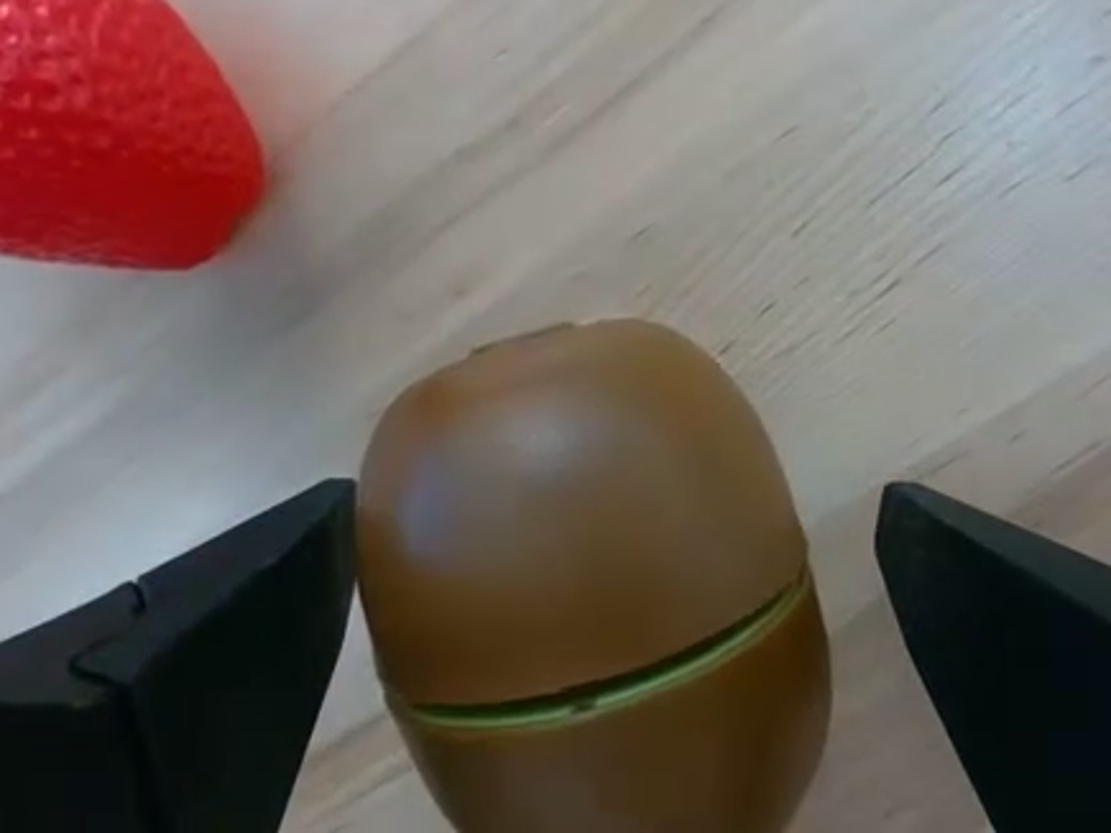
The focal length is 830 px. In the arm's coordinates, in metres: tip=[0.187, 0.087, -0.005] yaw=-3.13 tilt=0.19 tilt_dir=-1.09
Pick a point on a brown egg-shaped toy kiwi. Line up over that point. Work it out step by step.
Brown egg-shaped toy kiwi: pixel (588, 563)
Going straight down, the gripper lands at: (640, 525)
Error right in the image ≈ -0.006 m
Error up in the image ≈ 0.005 m, ignoring height (the point only appears below the landing spot because of the viewpoint)
Image right, in the arm's axes = (cos(yaw), sin(yaw)) = (cos(-3.13), sin(-3.13)) = (-1.000, -0.012)
Image up, in the arm's axes = (-sin(yaw), cos(yaw)) = (0.012, -1.000)
Move = error right × image right + error up × image up = -0.006 × (-1.000, -0.012) + 0.005 × (0.012, -1.000) = (0.006, -0.005) m
Target = tip + move = (0.187, 0.087) + (0.006, -0.005) = (0.193, 0.082) m
Length of the move = √(0.006² + (-0.005)²) = 0.008 m
Lined up before the move (within 0.02 m)? 0.008 < 0.02, so yes
